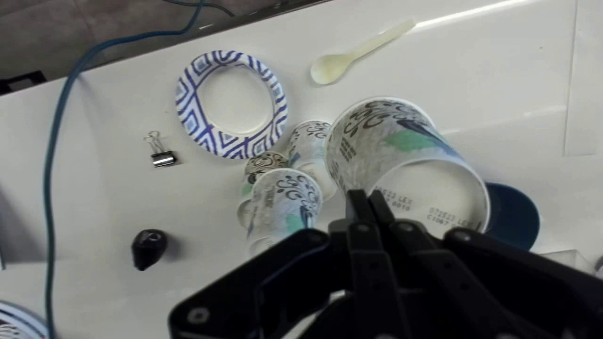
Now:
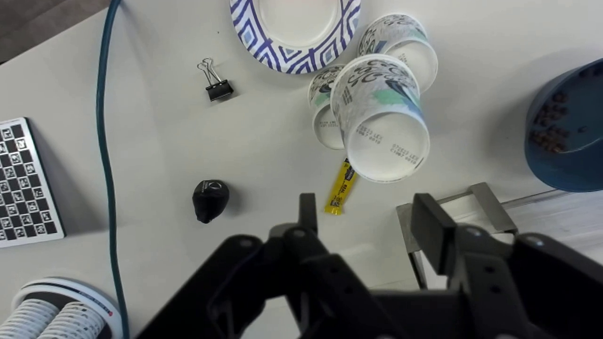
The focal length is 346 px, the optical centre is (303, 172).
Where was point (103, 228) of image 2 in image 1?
[42, 260]
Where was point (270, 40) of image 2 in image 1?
[211, 126]
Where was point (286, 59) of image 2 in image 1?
[223, 145]
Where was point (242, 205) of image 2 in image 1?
[180, 253]
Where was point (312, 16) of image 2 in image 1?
[249, 112]
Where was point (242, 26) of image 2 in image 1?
[186, 115]
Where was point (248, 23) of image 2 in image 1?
[191, 113]
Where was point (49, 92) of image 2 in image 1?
[1, 139]
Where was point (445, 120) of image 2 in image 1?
hidden
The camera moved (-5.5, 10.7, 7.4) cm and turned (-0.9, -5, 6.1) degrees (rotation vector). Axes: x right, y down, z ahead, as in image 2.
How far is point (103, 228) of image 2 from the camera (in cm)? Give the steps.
In image 1: (42, 260)
Lens distortion: small
Corrected for the turn = (42, 260) rotated by (0.9, 5, -6.1) degrees = (97, 273)
Shift in y = 273 − 228 = 45 px
Pixels from centre = 273 − 172 = 101 px
Depth = (focal length × move down − pixels from centre × move ahead) / shift = (346 × 10.7 − 101 × 7.4) / 45 = (3702.2 − 747.4) / 45 = 2954.8 / 45 = 65.7 cm
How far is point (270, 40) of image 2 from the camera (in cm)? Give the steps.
In image 1: (211, 126)
Lens distortion: small
Corrected for the turn = (211, 126) rotated by (0.9, 5, -6.1) degrees = (238, 130)
Shift in y = 130 − 40 = 90 px
Pixels from centre = 130 − 172 = -42 px
Depth = (focal length × move down − pixels from centre × move ahead) / shift = (346 × 10.7 − (-42) × 7.4) / 90 = (3702.2 − (-310.8)) / 90 = 4013 / 90 = 44.6 cm
